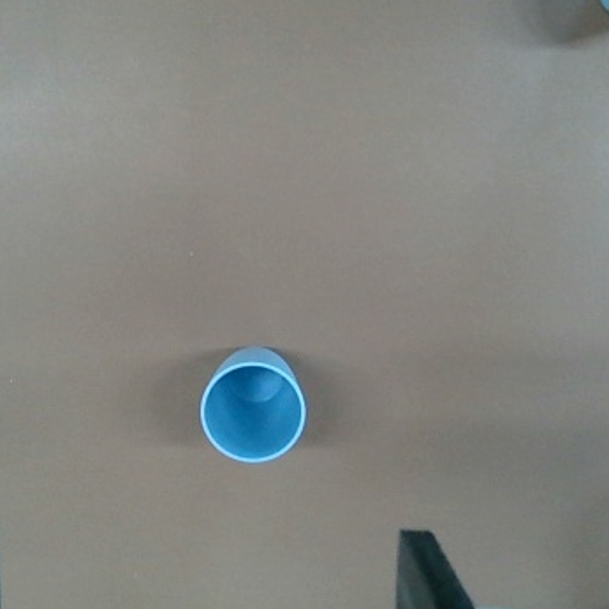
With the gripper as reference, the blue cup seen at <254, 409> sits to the right.
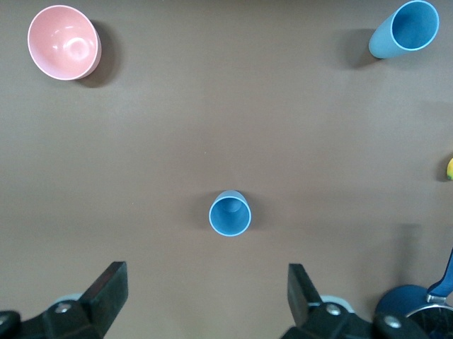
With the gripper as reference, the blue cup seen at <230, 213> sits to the right.
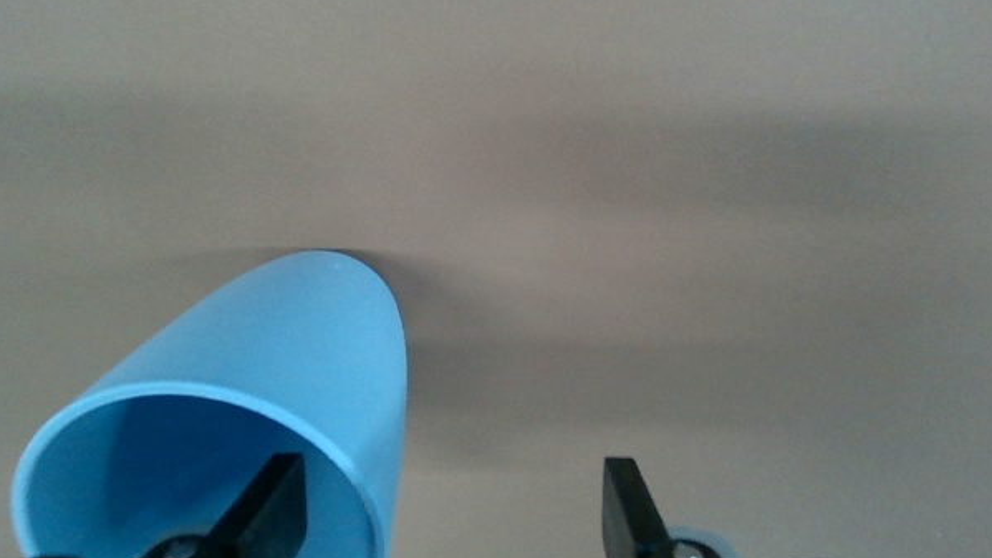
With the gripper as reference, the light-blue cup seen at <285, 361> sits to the left.
